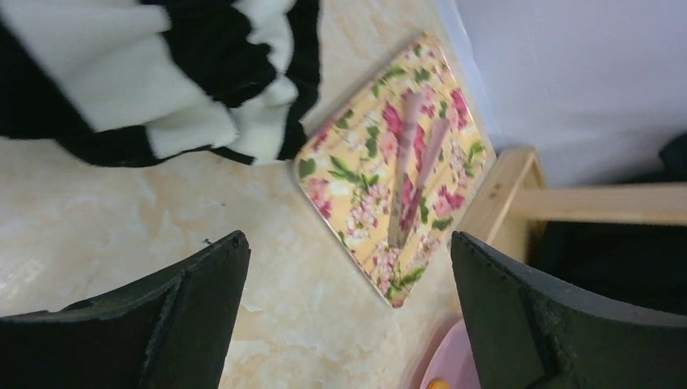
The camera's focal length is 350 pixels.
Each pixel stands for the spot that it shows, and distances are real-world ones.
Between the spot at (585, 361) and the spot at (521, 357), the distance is 2.6 cm.
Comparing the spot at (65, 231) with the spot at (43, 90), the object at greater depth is the spot at (65, 231).
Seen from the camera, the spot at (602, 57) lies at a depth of 44.9 cm.
